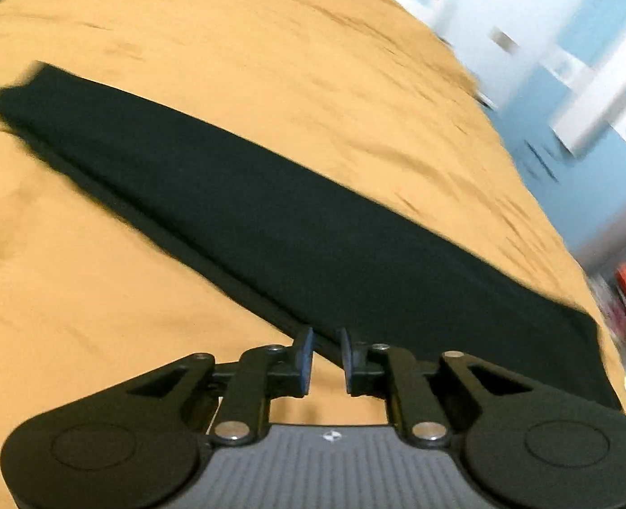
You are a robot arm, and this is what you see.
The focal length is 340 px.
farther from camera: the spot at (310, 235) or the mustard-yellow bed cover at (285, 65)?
The mustard-yellow bed cover at (285, 65) is more distant.
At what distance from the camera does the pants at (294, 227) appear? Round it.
The camera is 0.32 m from the pants at (294, 227).
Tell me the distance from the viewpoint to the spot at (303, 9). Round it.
It's roughly 1.02 m from the lens.
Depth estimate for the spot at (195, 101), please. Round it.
That's 0.43 m.
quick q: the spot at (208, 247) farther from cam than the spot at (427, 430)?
yes
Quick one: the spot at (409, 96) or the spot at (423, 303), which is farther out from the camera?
Farther: the spot at (409, 96)
